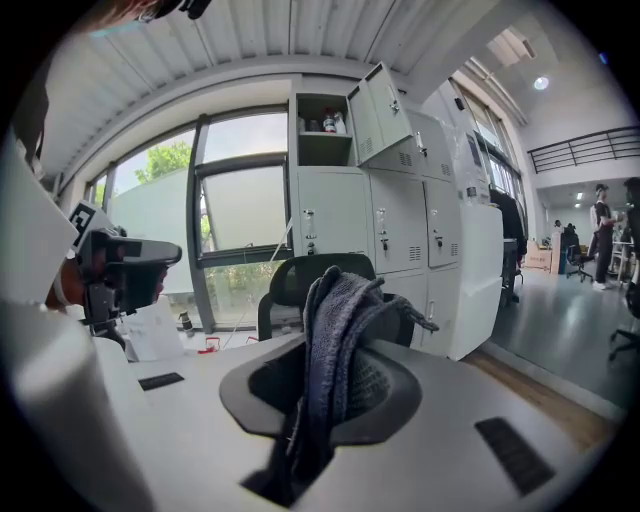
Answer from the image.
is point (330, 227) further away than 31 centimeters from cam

yep

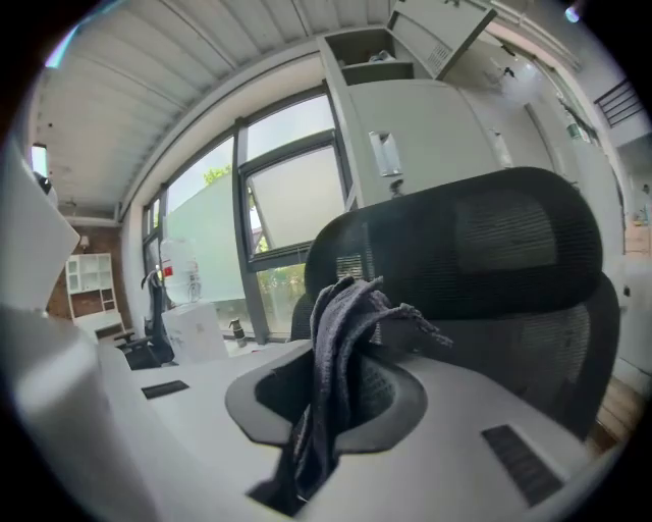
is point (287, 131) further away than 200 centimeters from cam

nope

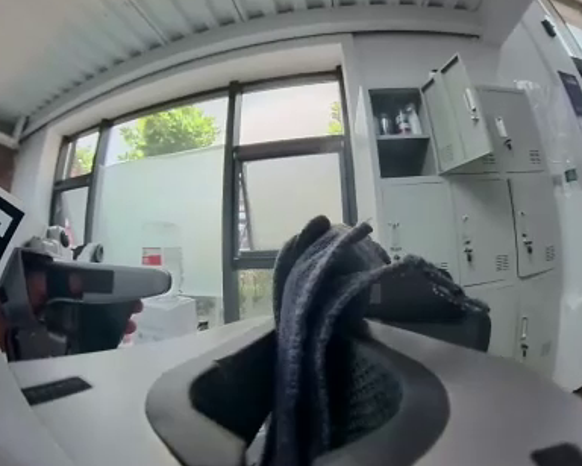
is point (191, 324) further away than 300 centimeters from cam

nope

